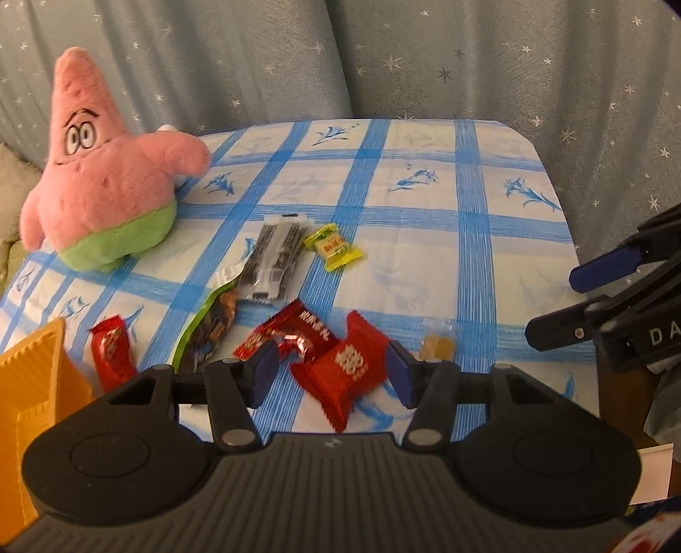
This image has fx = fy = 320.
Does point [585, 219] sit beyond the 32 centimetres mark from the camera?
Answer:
yes
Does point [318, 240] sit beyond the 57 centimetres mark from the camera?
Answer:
no
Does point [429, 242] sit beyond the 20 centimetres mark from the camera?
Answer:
yes
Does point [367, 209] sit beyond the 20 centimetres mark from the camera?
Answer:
yes
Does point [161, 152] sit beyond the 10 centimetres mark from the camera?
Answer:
yes
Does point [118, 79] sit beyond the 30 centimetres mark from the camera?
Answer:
yes
